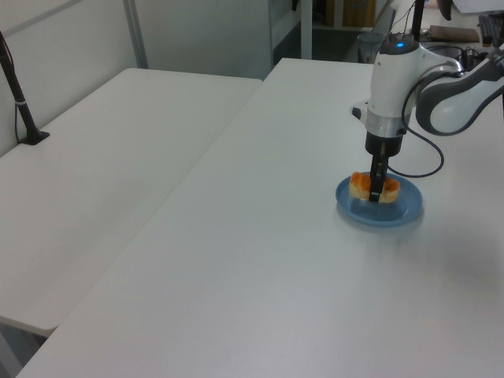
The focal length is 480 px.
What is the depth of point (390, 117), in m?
0.939
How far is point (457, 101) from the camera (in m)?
0.812
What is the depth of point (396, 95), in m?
0.908
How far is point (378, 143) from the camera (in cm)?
99.1
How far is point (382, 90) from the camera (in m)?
0.912
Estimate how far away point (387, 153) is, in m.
1.000
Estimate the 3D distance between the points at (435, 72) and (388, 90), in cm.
8.6
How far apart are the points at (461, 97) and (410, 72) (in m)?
0.113
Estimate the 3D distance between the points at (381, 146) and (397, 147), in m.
0.036
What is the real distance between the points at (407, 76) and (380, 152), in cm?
17.5
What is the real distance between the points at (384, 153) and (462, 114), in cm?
20.6
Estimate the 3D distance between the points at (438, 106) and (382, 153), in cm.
19.6
